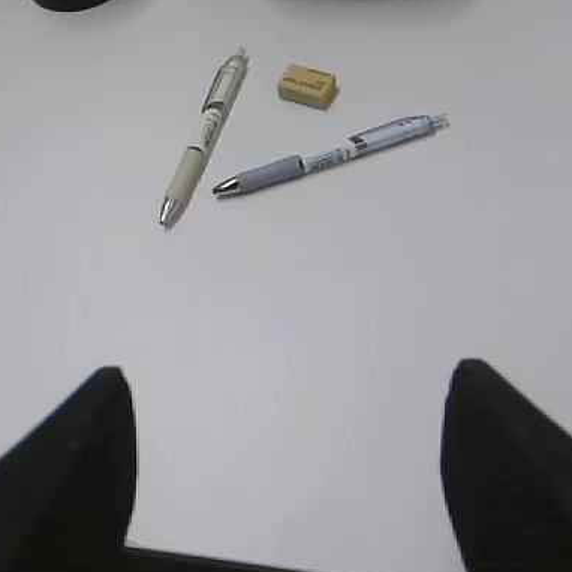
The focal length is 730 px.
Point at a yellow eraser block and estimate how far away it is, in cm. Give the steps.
Position in the image: (306, 86)
Endpoints: (280, 79), (336, 93)
Size in pixels = √((336 - 280)² + (93 - 79)²) = 58 px
Actual size ≈ 3.6 cm
Depth = focal length × actual size / size in pixels = 730 × 3.6 / 58 = 45.3 cm
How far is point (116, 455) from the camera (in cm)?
10.8
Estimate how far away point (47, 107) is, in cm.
47.6
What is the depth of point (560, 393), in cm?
33.9
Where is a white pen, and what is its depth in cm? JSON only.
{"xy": [229, 77], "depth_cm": 46.5}
